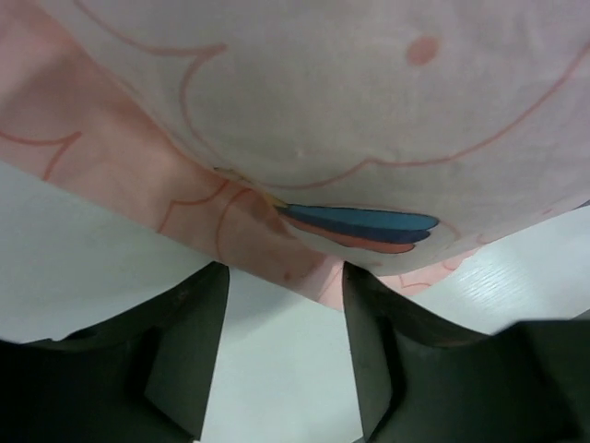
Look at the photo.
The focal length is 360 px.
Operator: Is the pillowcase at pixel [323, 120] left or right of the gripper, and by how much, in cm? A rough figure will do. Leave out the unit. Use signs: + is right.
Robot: 1
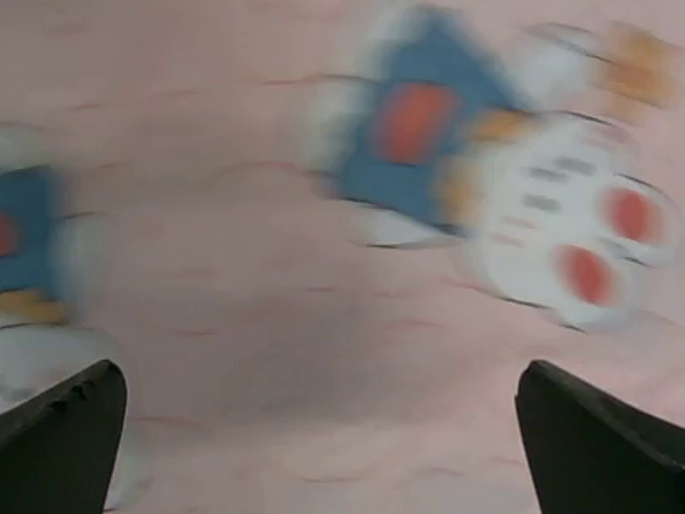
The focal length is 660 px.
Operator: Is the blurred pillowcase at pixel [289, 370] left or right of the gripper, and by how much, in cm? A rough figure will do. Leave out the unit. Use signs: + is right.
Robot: -1
